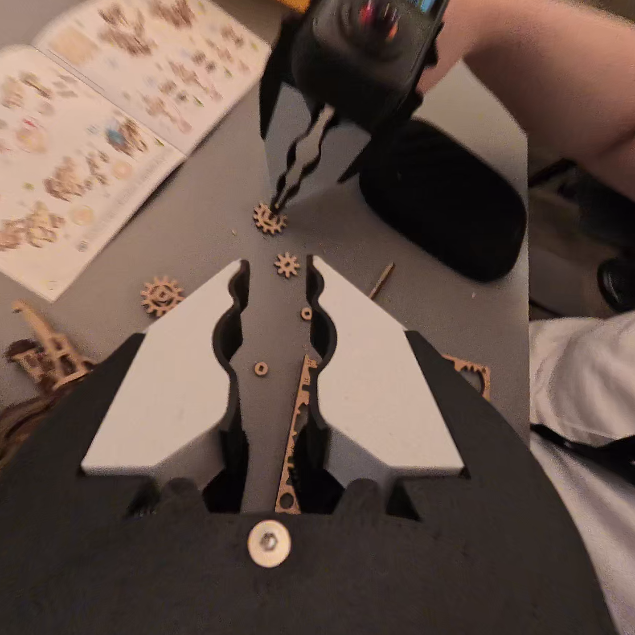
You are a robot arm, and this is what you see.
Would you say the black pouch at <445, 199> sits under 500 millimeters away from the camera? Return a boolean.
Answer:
true
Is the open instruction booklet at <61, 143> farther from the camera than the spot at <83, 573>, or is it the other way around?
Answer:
Looks like the open instruction booklet at <61, 143>.
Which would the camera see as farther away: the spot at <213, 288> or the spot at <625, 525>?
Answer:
The spot at <625, 525> is further.
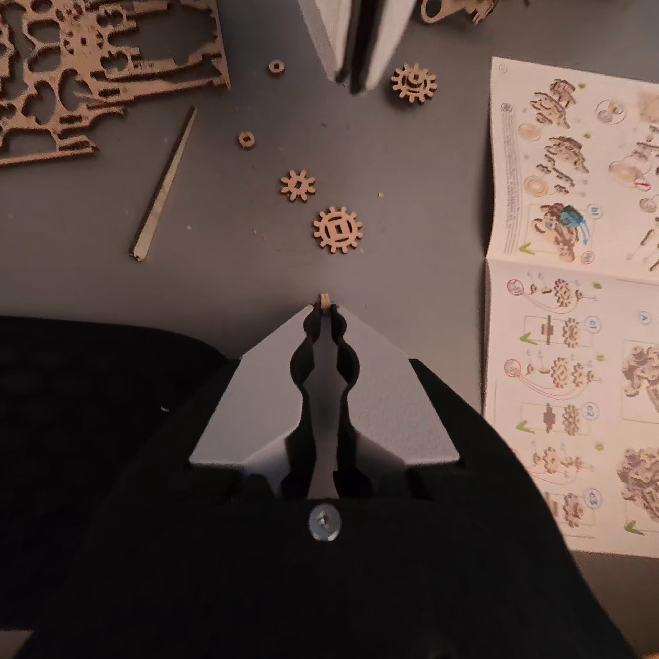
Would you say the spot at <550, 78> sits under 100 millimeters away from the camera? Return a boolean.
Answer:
false
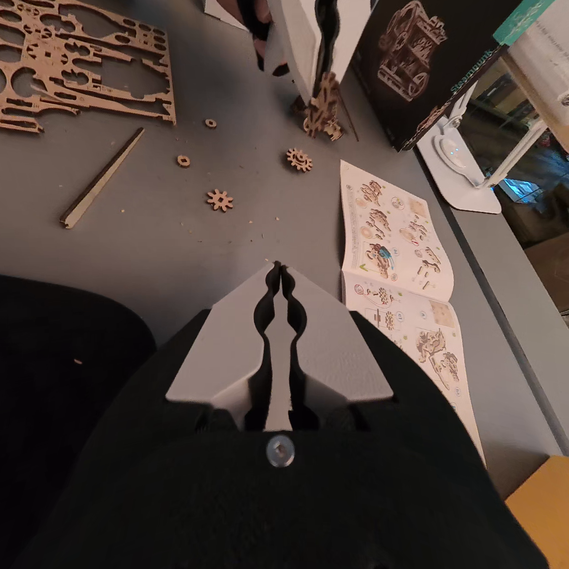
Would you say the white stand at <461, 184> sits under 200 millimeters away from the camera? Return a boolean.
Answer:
false
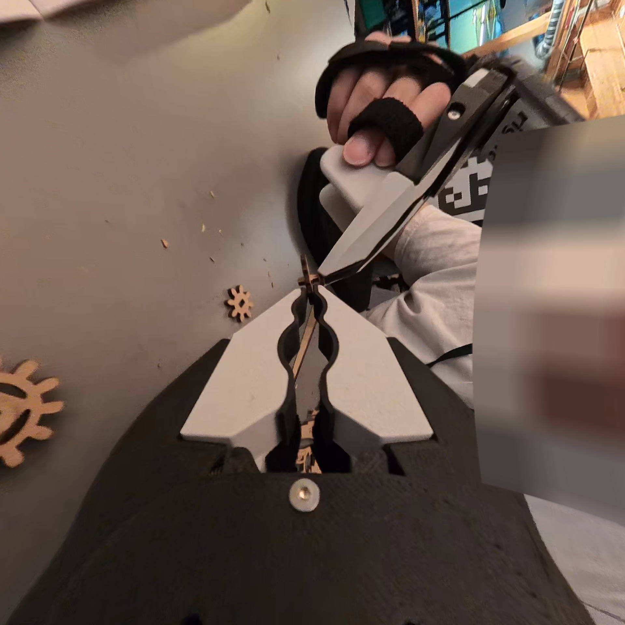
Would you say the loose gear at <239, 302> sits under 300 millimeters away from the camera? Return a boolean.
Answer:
true
